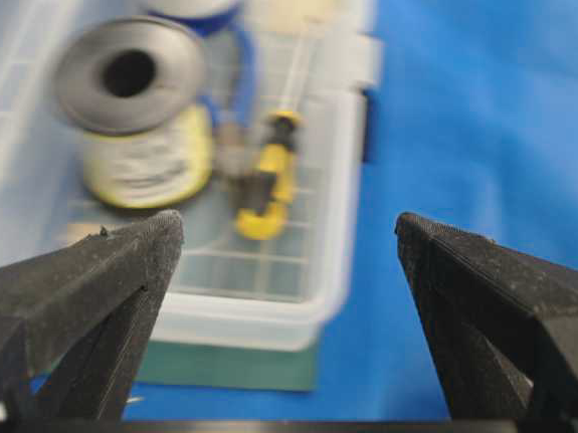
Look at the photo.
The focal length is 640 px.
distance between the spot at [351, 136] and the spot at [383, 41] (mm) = 165
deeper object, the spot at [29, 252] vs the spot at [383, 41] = spot at [383, 41]
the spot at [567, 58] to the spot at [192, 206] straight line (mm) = 295
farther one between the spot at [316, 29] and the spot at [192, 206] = spot at [316, 29]
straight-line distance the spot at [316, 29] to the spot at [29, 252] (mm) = 254
